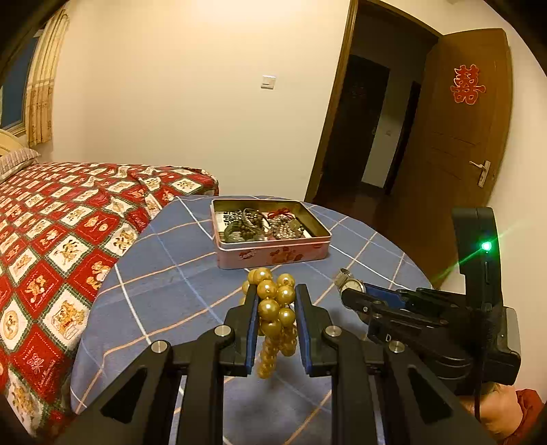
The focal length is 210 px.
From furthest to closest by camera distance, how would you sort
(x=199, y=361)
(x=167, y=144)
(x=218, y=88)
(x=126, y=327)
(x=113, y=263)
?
(x=167, y=144) > (x=218, y=88) > (x=113, y=263) > (x=126, y=327) > (x=199, y=361)

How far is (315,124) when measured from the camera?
131.0 centimetres

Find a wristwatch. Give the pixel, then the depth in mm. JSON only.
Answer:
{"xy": [350, 282], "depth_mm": 212}

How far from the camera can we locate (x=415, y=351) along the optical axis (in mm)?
87

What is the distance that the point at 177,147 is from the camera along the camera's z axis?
1.41m

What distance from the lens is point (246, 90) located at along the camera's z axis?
1.20 m

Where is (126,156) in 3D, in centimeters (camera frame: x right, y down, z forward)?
(-132.5, -70.5, 142.9)

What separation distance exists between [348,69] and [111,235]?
128.16 inches

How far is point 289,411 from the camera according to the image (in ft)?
0.50

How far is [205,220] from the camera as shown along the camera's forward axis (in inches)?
16.25

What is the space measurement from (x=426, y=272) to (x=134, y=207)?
5.178ft

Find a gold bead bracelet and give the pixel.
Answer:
(275, 314)

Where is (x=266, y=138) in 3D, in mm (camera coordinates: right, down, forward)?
(-65, -692, 1384)

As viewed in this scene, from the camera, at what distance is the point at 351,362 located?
62mm

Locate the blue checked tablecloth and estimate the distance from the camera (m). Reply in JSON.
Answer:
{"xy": [164, 290], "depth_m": 0.248}

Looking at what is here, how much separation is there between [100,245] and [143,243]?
9.7 cm

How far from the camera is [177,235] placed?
349 mm

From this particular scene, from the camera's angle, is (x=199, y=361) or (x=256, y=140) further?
(x=256, y=140)

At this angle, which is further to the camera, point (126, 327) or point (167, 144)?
point (167, 144)

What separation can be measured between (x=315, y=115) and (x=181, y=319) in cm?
146.4
